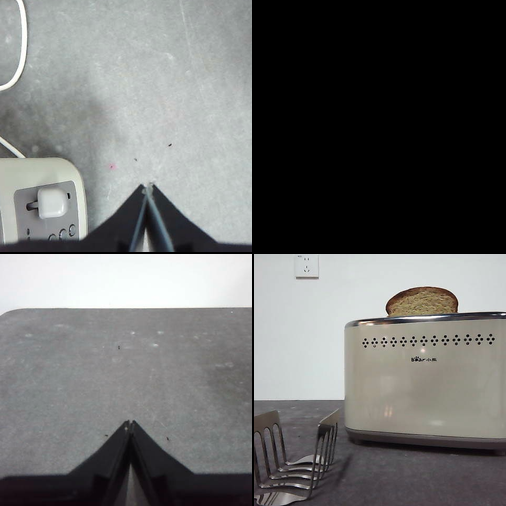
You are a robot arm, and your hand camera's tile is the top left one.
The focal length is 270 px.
Looking at the picture, what's the actual width of the pale lever at (52, 203) (mm)? Roughly is fine. Leave out the unit.

28

i need the depth for the pale lever at (52, 203)
In mm, please. Roughly is fine. Leave out the unit.

254

